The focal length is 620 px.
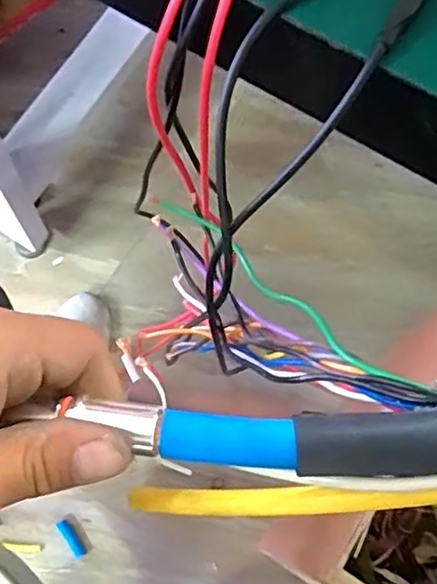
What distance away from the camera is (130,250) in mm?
1100

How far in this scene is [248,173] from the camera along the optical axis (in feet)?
4.055

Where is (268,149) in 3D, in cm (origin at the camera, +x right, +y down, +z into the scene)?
(9.0, -25.6, 121.3)

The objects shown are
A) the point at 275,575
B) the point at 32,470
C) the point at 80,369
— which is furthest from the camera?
the point at 275,575

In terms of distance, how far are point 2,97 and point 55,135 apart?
1.203ft

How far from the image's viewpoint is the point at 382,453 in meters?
0.185

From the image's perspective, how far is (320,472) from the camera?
0.619 ft

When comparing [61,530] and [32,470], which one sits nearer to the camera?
[32,470]

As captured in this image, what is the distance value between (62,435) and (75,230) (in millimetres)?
940

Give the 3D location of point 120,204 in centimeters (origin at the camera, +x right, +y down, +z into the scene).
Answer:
(-17.2, -14.7, 109.7)

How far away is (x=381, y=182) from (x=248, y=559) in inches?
27.22

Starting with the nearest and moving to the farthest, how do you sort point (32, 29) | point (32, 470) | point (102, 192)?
1. point (32, 470)
2. point (102, 192)
3. point (32, 29)

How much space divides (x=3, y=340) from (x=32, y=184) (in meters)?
0.785

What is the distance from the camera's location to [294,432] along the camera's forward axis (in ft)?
0.622

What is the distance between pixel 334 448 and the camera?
0.611ft

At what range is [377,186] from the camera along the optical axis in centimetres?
116.1

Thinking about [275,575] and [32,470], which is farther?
[275,575]

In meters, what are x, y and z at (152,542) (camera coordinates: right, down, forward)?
(-0.104, 0.396, 0.931)

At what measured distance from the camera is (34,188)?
0.925m

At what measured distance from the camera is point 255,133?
3.917ft

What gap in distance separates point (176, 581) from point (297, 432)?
83.4cm

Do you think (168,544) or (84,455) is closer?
(84,455)
